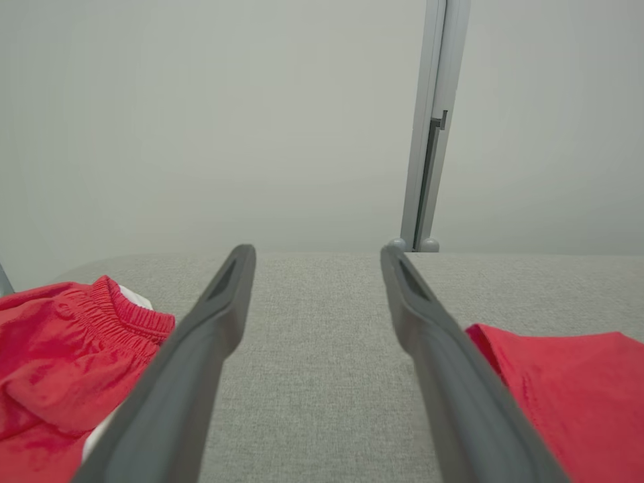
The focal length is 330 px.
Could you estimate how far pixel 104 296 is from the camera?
10.37 inches

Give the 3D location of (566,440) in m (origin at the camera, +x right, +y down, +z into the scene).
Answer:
(0.110, 0.090, 0.144)

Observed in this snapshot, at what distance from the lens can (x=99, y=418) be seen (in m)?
0.19

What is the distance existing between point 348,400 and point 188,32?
60.1cm

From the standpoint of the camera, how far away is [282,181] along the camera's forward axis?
2.129 ft

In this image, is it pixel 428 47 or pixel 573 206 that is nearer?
pixel 428 47

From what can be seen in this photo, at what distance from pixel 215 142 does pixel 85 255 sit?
0.43 metres

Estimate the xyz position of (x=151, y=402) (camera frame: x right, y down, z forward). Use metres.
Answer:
(-0.030, 0.029, 0.059)

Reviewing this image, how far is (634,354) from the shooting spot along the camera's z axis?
0.589ft

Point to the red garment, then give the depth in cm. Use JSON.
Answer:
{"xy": [624, 396], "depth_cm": 16.3}

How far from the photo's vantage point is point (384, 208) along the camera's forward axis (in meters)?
0.67

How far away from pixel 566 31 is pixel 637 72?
0.502 feet

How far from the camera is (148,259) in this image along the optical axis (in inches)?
16.78

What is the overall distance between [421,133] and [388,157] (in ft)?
0.24

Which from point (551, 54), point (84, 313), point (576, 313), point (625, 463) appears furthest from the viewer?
point (551, 54)

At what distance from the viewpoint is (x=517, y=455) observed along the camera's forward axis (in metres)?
0.05

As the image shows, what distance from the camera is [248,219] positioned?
693 millimetres

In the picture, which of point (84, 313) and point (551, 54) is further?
point (551, 54)
